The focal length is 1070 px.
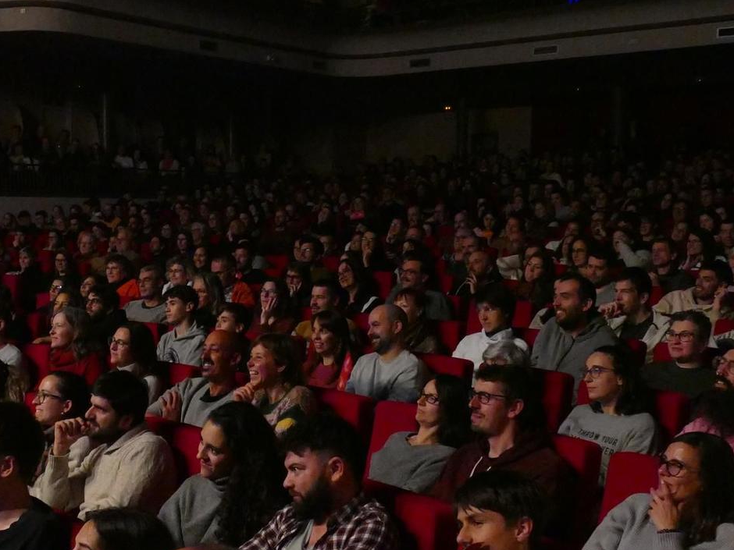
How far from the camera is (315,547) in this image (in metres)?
2.11

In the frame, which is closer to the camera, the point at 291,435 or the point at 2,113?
the point at 291,435

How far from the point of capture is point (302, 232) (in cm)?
855

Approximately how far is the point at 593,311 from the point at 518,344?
1.86 ft

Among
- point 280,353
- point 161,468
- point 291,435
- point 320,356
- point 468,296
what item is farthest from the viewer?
point 468,296

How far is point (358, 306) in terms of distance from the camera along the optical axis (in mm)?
5259

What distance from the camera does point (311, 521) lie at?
2.17 m

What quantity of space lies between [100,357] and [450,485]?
1.83 m

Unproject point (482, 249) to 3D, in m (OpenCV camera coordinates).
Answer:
(0.65, -0.14, 6.40)

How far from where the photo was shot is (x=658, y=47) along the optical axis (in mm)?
13857

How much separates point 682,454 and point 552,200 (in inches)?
314

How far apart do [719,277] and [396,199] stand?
21.2ft

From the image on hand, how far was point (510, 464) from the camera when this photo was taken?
2.65 meters

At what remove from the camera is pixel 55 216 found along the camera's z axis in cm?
1095

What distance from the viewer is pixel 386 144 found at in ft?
62.6

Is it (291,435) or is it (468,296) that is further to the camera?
(468,296)

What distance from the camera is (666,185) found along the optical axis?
33.3ft

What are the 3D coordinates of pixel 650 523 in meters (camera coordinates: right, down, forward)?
(0.59, 0.52, 2.32)

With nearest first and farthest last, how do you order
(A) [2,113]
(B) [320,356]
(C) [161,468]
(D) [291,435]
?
1. (D) [291,435]
2. (C) [161,468]
3. (B) [320,356]
4. (A) [2,113]

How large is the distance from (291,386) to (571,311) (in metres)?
1.36

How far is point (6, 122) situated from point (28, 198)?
2339 millimetres

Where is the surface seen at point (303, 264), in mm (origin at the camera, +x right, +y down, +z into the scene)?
(-370, -57, 6188)

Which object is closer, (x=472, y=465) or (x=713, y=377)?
(x=472, y=465)
